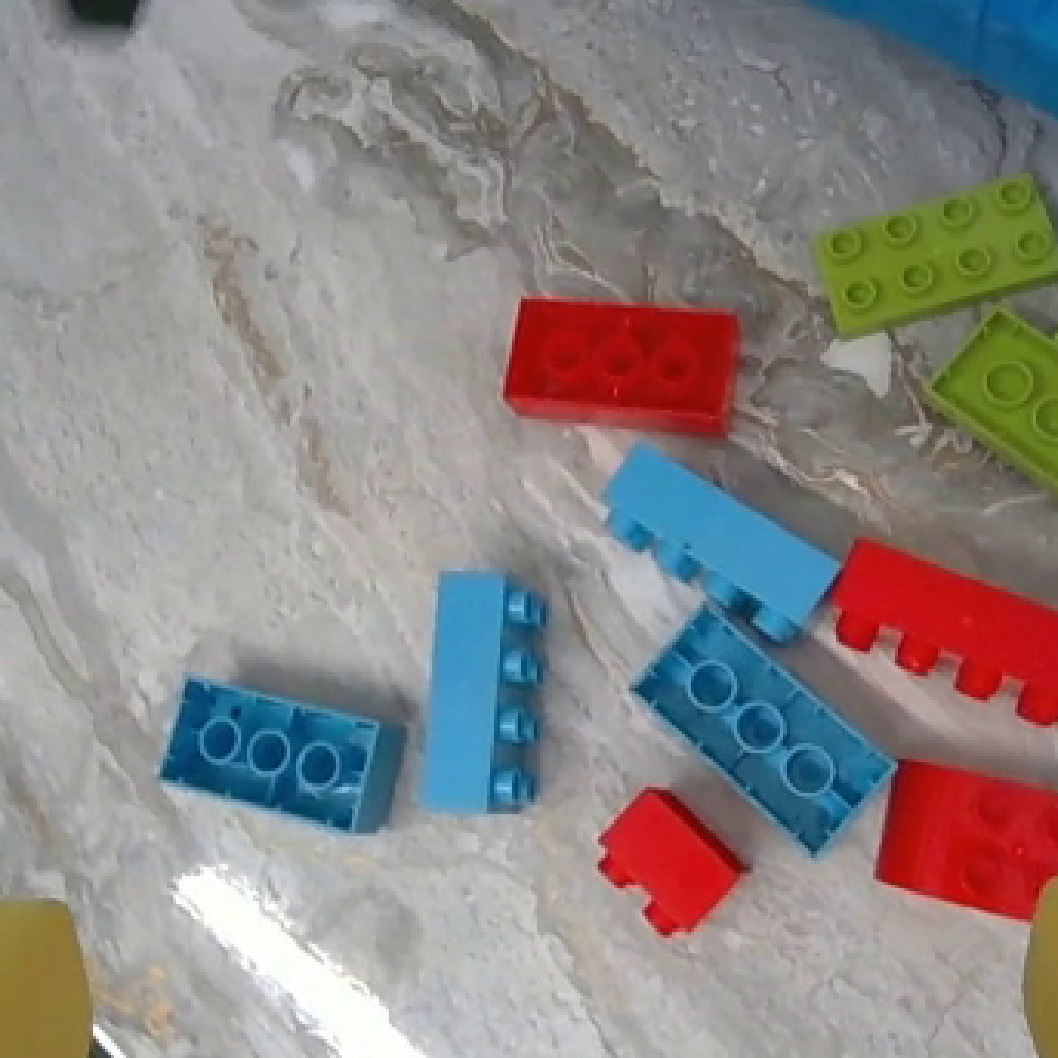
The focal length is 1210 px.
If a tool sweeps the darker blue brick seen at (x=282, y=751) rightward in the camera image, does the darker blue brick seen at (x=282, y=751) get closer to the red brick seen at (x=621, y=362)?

Yes.

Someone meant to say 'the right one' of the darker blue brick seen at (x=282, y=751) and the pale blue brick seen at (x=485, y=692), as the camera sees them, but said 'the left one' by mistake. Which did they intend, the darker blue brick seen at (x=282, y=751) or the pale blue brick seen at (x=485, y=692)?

The pale blue brick.

